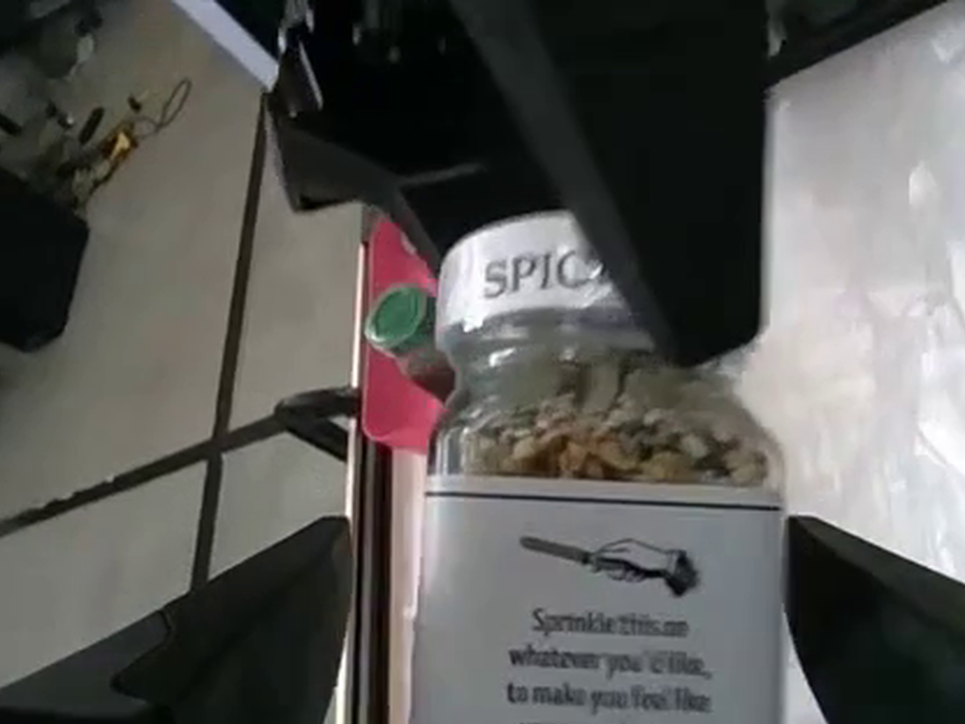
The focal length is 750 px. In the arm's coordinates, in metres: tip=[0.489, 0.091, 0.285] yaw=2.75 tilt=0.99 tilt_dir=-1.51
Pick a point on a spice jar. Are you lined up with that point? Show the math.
Spice jar: at (601, 662)
Going straight down, the gripper lands at: (575, 555)
Gap right in the picture ≈ 0.012 m
Gap up in the picture ≈ -0.020 m
Picture right, in the arm's axes = (cos(yaw), sin(yaw)) = (cos(2.75), sin(2.75)) = (-0.924, 0.382)
Picture up, in the arm's axes = (-sin(yaw), cos(yaw)) = (-0.382, -0.924)
Move = gap right · picture right + gap up · picture up = 0.012 · (-0.924, 0.382) + (-0.020) · (-0.382, -0.924) = (-0.003, 0.023) m
Goal = tip + move = (0.489, 0.091) + (-0.003, 0.023) = (0.486, 0.114) m
Length of the move = √((-0.003)² + 0.023²) = 0.023 m
Lined up (within 0.02 m)? 0.023 ≥ 0.02, so no
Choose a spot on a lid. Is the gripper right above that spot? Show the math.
Lid: at (400, 321)
Going straight down, the gripper lands at: (575, 555)
Gap right in the picture ≈ -0.196 m
Gap up in the picture ≈ 0.225 m
Picture right, in the arm's axes = (cos(yaw), sin(yaw)) = (cos(2.75), sin(2.75)) = (-0.924, 0.382)
Picture up, in the arm's axes = (-sin(yaw), cos(yaw)) = (-0.382, -0.924)
Move = gap right · picture right + gap up · picture up = -0.196 · (-0.924, 0.382) + 0.225 · (-0.382, -0.924) = (0.095, -0.283) m
Goal = tip + move = (0.489, 0.091) + (0.095, -0.283) = (0.584, -0.192) m
Length of the move = √(0.095² + (-0.283)²) = 0.299 m
Lined up (within 0.02 m)? 0.299 ≥ 0.02, so no
